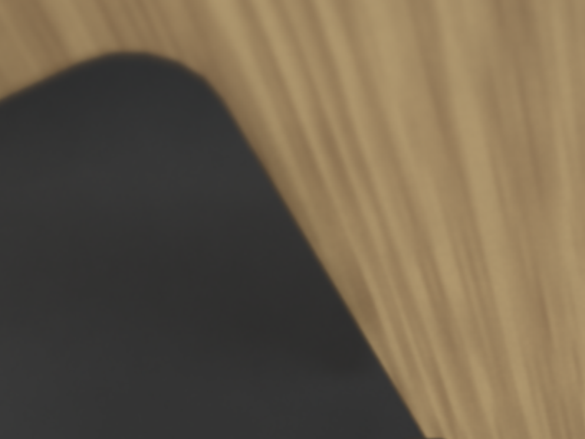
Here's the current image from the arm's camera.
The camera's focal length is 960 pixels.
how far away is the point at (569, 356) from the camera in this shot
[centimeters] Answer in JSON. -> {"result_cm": 13.3}
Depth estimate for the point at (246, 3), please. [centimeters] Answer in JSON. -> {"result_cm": 9.3}
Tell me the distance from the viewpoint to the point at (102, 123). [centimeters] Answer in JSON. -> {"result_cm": 9.9}
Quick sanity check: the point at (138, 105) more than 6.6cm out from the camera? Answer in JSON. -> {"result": true}
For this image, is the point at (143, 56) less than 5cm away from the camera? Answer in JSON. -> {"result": false}
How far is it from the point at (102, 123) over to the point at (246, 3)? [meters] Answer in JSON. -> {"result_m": 0.019}
